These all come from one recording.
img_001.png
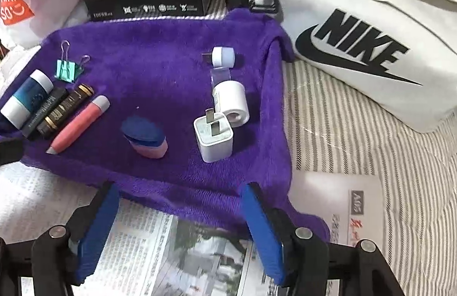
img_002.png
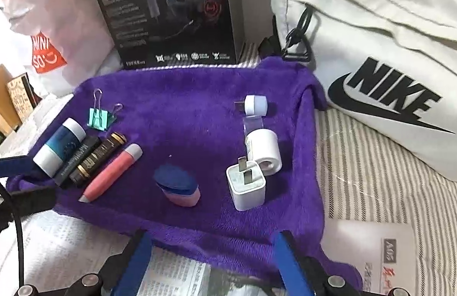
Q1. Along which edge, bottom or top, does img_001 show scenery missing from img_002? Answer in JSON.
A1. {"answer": "bottom"}

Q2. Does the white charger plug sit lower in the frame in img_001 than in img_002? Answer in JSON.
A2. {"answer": "no"}

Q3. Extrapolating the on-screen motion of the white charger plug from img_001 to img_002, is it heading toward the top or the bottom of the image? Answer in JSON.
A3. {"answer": "the bottom"}

